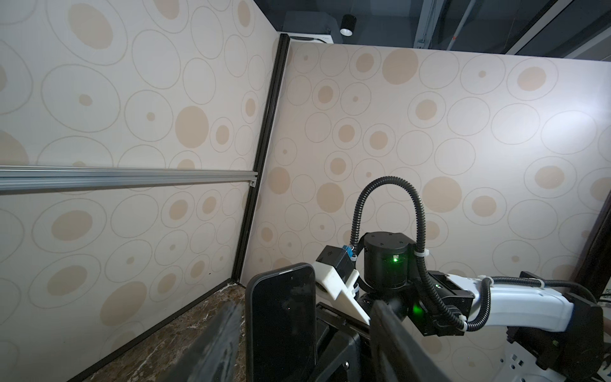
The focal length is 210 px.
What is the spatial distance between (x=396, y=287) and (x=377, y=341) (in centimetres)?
23.2

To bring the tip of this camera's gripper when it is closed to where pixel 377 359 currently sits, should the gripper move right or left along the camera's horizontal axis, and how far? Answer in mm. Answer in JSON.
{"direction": "right", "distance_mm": 30}

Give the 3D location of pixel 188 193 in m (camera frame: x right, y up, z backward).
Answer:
(-0.339, -0.006, -0.633)

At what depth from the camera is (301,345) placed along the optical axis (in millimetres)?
202

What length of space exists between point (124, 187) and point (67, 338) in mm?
320

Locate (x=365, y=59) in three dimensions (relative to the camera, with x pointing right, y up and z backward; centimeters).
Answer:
(21.6, 42.4, -73.4)

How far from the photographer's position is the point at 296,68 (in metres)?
0.833

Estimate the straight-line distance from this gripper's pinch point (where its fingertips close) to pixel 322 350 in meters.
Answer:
0.184

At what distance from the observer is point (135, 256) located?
543 millimetres

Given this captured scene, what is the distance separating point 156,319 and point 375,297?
68.9cm

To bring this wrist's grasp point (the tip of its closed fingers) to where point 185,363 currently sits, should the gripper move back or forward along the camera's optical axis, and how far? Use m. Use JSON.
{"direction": "back", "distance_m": 0.032}

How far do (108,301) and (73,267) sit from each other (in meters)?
0.128

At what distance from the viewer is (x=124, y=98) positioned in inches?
16.91

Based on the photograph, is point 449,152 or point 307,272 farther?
point 449,152

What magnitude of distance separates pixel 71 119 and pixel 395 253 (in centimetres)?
56.1

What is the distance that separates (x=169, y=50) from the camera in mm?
479

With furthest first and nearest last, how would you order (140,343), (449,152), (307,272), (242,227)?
(242,227), (449,152), (140,343), (307,272)

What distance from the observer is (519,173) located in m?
0.595

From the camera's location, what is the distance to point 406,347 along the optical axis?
67 mm

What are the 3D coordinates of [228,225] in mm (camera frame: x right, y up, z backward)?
(-292, -128, -848)

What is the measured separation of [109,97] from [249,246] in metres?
0.679

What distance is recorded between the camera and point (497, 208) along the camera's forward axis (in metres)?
0.616

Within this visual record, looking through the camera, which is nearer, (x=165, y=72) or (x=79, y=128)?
(x=79, y=128)

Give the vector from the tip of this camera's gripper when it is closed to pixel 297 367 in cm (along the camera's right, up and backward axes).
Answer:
(-0.4, -10.2, -10.4)

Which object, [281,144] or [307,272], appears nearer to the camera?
[307,272]

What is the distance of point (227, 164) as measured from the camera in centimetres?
74.7

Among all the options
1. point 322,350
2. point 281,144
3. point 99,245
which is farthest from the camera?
point 281,144
